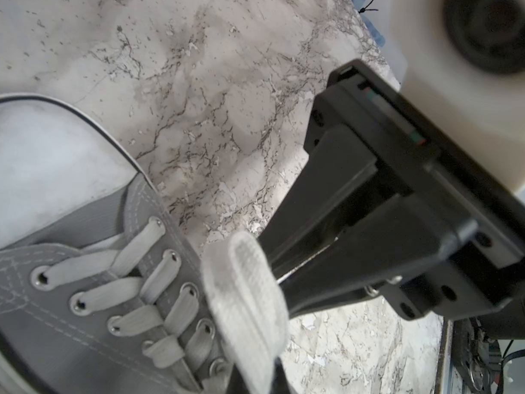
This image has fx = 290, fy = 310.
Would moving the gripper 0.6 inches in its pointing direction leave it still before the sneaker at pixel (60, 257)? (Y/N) Y.
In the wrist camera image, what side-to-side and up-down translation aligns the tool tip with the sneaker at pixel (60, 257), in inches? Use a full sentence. In the plane perpendicular to the gripper's axis, the tool must move to align with the sneaker at pixel (60, 257) by 2.9 inches left and 0.9 inches up.
